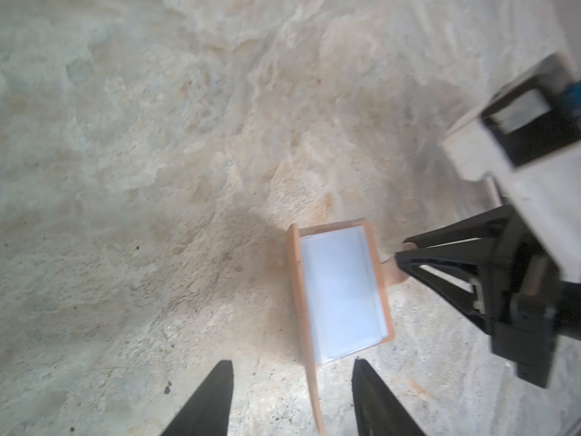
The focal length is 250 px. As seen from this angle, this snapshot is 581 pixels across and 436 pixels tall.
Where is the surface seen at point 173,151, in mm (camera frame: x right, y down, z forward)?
(-89, -47, 190)

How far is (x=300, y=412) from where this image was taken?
0.185 m

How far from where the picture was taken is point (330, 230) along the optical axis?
0.714ft

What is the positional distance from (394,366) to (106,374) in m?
0.225

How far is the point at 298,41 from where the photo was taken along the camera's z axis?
24.6 cm

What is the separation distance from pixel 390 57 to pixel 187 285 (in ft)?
1.008

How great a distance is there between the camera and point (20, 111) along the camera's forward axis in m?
0.164

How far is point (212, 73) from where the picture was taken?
0.211m

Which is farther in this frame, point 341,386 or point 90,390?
point 341,386

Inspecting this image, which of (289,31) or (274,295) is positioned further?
(289,31)

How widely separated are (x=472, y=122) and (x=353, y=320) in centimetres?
15.2

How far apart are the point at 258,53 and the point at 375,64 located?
0.133 m

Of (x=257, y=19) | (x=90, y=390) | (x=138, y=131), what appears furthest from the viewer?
(x=257, y=19)

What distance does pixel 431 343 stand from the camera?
23.6 centimetres

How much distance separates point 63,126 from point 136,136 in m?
0.043

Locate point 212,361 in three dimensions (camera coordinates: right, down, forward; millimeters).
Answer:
(-56, 95, 172)

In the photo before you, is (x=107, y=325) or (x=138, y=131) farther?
(x=138, y=131)

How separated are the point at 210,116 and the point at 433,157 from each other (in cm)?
24.1

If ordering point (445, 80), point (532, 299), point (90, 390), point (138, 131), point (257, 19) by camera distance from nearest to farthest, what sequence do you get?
1. point (532, 299)
2. point (90, 390)
3. point (138, 131)
4. point (257, 19)
5. point (445, 80)

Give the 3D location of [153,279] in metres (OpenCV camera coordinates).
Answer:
(-0.095, 0.040, 0.170)

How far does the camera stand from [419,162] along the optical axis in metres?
0.272

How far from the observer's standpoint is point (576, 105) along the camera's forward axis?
0.103m

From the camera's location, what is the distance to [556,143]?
0.356ft
